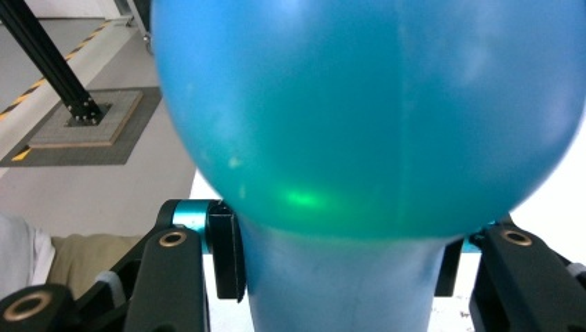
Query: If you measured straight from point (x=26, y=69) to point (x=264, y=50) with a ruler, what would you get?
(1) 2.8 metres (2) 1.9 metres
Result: (1) 2.8 metres
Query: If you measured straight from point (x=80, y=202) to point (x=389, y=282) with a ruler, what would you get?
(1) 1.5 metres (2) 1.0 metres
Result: (1) 1.5 metres
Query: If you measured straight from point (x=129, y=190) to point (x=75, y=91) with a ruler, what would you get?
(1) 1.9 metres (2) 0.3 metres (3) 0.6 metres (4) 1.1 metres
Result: (3) 0.6 metres
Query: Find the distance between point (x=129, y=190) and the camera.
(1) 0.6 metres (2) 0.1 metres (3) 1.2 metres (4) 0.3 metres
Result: (3) 1.2 metres
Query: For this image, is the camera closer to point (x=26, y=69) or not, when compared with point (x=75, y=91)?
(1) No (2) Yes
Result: (1) No
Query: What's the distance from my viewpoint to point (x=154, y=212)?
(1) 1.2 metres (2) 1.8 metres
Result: (1) 1.2 metres
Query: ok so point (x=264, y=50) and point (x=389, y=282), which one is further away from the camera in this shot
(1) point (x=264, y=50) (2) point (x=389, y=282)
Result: (2) point (x=389, y=282)
